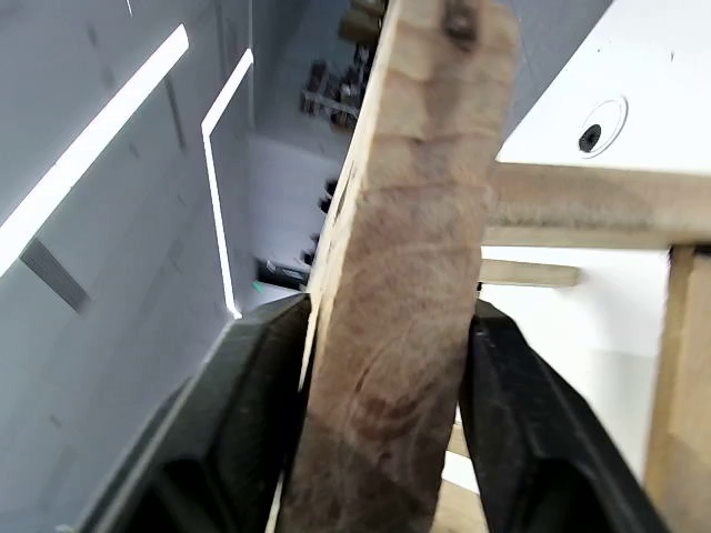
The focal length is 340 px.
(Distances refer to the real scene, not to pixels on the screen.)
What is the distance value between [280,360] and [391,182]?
0.144 feet

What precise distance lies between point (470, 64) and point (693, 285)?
3.52 inches

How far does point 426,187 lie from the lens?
2.87 inches

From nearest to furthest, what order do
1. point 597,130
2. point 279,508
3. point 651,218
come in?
point 279,508
point 651,218
point 597,130

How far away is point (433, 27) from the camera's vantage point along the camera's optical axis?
7.8cm

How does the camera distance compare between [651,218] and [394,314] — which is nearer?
[394,314]

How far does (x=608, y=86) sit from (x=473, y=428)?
0.333 meters

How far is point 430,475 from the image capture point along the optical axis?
0.067 meters

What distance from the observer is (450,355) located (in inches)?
2.72

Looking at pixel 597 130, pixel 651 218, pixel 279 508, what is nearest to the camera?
pixel 279 508

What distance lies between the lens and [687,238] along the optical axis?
97mm

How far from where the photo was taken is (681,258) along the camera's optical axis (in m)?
0.100

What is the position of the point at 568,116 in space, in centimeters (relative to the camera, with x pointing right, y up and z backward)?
(19.0, 15.4, -31.0)

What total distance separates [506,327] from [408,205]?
33 mm

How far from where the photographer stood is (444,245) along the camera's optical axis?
2.82 inches

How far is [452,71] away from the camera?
3.03 inches

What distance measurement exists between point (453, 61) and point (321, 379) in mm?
76

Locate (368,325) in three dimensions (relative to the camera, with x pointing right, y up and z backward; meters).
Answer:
(0.001, -0.008, -0.067)

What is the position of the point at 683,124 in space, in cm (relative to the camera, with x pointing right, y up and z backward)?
(20.6, 10.2, -21.1)

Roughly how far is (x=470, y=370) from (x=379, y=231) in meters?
0.034

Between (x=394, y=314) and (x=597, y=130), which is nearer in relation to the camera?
(x=394, y=314)

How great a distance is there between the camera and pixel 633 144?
24.3 centimetres
